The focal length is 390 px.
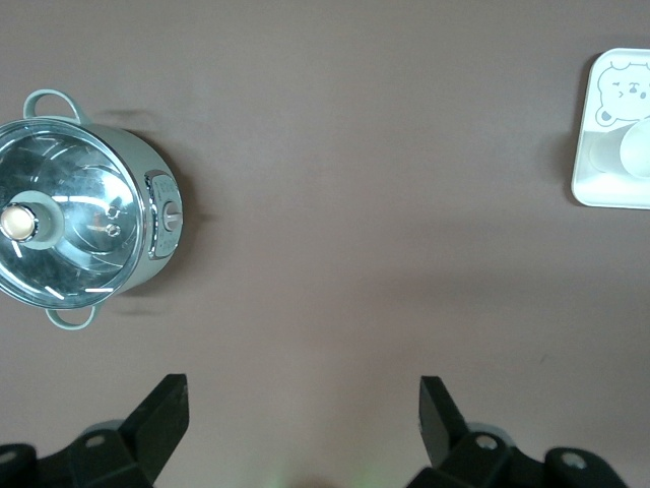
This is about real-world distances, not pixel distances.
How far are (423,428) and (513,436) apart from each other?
2.130ft

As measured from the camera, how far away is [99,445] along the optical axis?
10.5 centimetres

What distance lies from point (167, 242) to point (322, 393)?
35.6 centimetres

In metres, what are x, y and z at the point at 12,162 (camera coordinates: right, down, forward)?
(-0.407, -0.111, 0.504)

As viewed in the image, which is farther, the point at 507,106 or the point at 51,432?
the point at 51,432

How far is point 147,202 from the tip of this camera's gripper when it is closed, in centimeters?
41.4

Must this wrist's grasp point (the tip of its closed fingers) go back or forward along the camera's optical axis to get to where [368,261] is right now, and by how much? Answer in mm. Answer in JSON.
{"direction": "forward", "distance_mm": 460}

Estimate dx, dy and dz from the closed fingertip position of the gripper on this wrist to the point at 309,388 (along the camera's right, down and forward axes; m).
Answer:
(-0.022, 0.176, 0.504)

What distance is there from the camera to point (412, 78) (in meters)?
0.573

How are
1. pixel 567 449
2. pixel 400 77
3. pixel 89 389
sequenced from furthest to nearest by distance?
1. pixel 89 389
2. pixel 400 77
3. pixel 567 449

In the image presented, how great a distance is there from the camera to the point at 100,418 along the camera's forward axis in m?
0.693

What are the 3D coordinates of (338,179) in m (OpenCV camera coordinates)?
(0.016, -0.105, 0.603)

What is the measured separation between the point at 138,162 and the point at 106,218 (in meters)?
0.103

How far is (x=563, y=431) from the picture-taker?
666 mm

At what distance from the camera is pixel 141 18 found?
0.570m

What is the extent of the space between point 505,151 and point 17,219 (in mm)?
641

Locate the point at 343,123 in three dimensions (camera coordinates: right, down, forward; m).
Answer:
(0.023, -0.186, 0.588)

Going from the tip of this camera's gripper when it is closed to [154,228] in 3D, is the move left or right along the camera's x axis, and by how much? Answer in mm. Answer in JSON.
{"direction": "left", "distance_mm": 215}

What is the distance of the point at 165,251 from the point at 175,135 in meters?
0.184

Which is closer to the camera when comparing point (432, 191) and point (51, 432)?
point (432, 191)

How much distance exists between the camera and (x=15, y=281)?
510 mm

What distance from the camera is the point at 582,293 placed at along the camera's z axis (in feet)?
2.041

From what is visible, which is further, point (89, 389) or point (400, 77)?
point (89, 389)

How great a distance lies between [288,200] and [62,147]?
0.314 meters

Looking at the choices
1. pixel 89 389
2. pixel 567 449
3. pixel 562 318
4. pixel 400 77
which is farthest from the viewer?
pixel 89 389

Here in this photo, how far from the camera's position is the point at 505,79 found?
569 mm

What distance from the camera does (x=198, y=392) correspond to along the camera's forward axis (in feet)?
2.220
